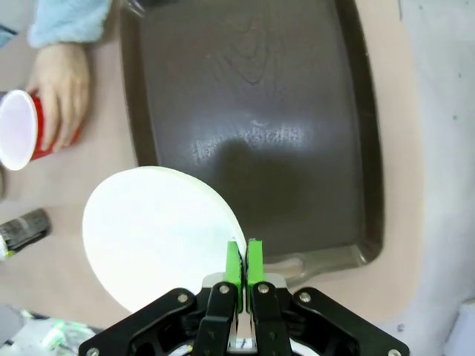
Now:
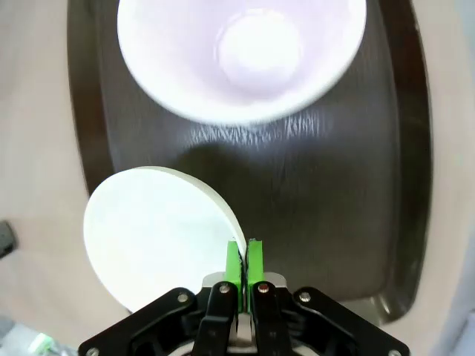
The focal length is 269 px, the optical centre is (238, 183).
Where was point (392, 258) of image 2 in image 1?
[361, 215]
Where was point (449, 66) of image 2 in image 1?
[394, 76]
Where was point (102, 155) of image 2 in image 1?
[146, 145]
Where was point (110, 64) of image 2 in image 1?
[153, 78]
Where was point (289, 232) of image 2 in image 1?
[285, 196]
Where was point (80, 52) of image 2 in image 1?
[128, 68]
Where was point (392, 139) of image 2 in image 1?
[352, 128]
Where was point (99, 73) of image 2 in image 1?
[143, 85]
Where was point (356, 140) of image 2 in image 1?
[327, 130]
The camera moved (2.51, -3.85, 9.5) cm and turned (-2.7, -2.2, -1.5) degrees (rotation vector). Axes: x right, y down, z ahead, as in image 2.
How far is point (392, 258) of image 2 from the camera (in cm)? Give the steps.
Match in image 1: (361, 215)
Lens distortion: too large to triangulate
Depth ≈ 21.0 cm
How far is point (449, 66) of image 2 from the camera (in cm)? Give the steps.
Match in image 1: (394, 76)
Lens distortion: too large to triangulate
Depth ≈ 16.1 cm
